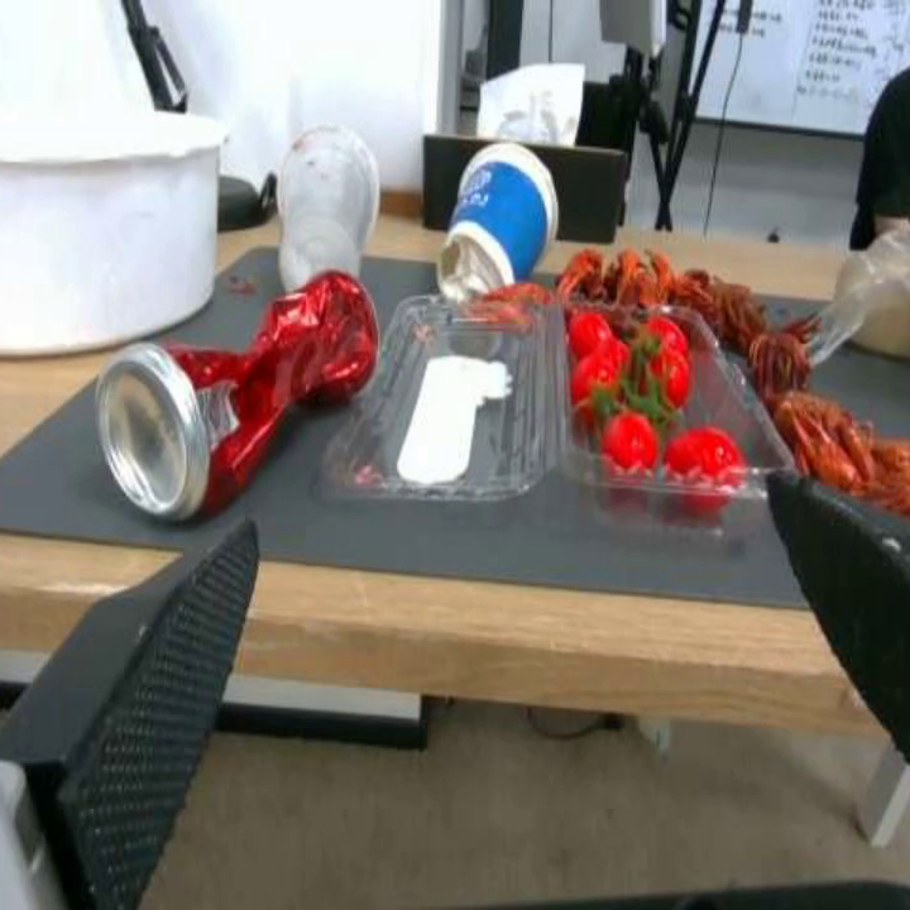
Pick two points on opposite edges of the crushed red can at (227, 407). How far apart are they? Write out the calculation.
True size ≈ 13.9 cm
Edge pixels: (104, 454), (376, 352)
Apparent size = √((376 - 104)² + (454 - 352)²) = 290 px
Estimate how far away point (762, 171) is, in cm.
260.8
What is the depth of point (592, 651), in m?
0.226
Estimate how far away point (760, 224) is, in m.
2.694
